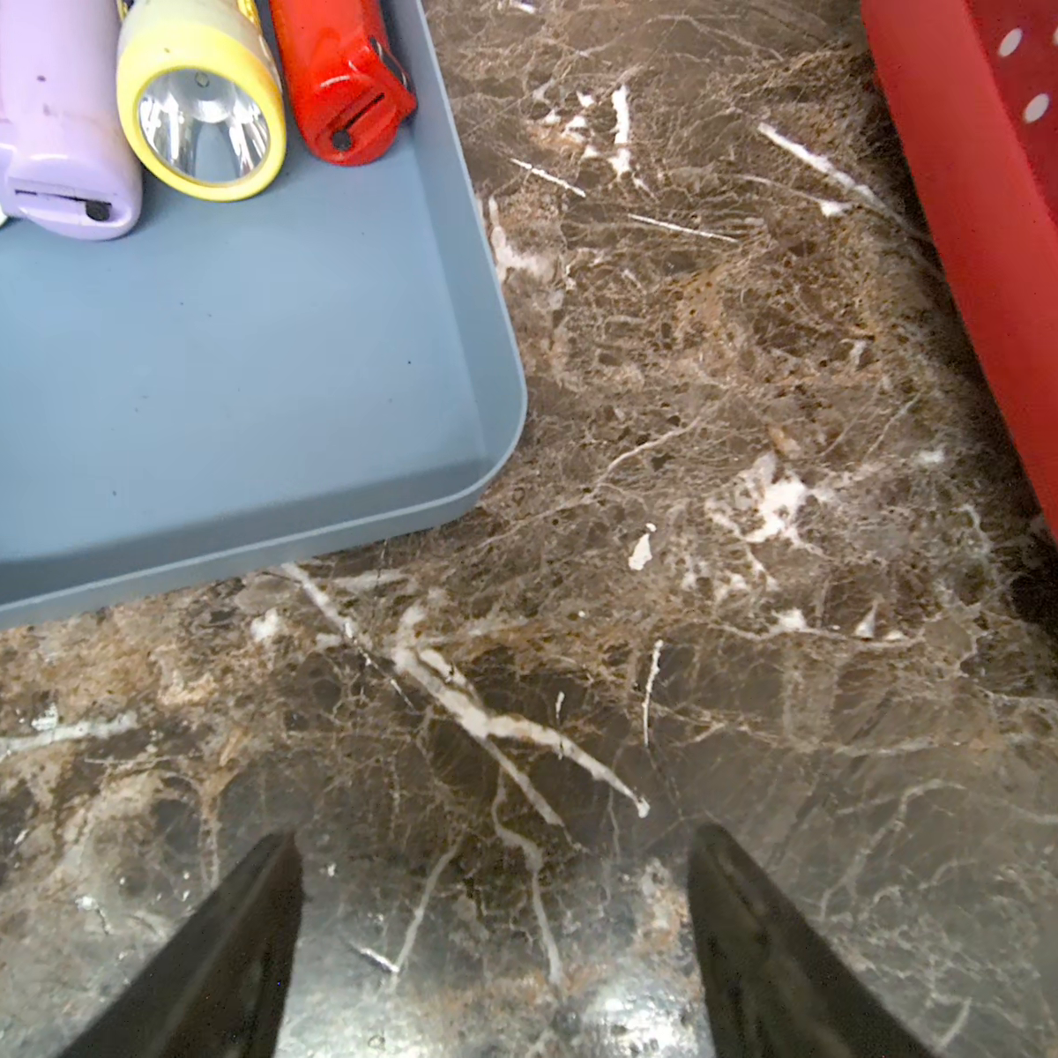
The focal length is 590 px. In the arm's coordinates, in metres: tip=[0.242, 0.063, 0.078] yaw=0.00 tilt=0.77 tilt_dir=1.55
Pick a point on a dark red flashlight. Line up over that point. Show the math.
Dark red flashlight: at (346, 78)
Spot straight below the gripper: (490, 807)
Error right in the picture ≈ -0.046 m
Error up in the picture ≈ 0.196 m
Picture right, in the arm's axes = (cos(yaw), sin(yaw)) = (cos(0.00), sin(0.00)) = (1.000, 0.000)
Picture up, in the arm's axes = (-sin(yaw), cos(yaw)) = (0.000, 1.000)
Move = error right × picture right + error up × picture up = -0.046 × (1.000, 0.000) + 0.196 × (0.000, 1.000) = (-0.046, 0.196) m
Goal = tip + move = (0.242, 0.063) + (-0.046, 0.196) = (0.196, 0.259) m
Distance to move = √((-0.046)² + 0.196²) = 0.201 m
Already lined up (within 0.02 m)? 0.201 ≥ 0.02, so no
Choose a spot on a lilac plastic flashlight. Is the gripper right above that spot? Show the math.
Lilac plastic flashlight: at (57, 152)
Spot straight below the gripper: (490, 807)
Error right in the picture ≈ -0.122 m
Error up in the picture ≈ 0.160 m
Picture right, in the arm's axes = (cos(yaw), sin(yaw)) = (cos(0.00), sin(0.00)) = (1.000, 0.000)
Picture up, in the arm's axes = (-sin(yaw), cos(yaw)) = (0.000, 1.000)
Move = error right × picture right + error up × picture up = -0.122 × (1.000, 0.000) + 0.160 × (0.000, 1.000) = (-0.122, 0.160) m
Goal = tip + move = (0.242, 0.063) + (-0.122, 0.160) = (0.120, 0.223) m
Distance to move = √((-0.122)² + 0.160²) = 0.201 m
Lined up (within 0.02 m)? 0.201 ≥ 0.02, so no
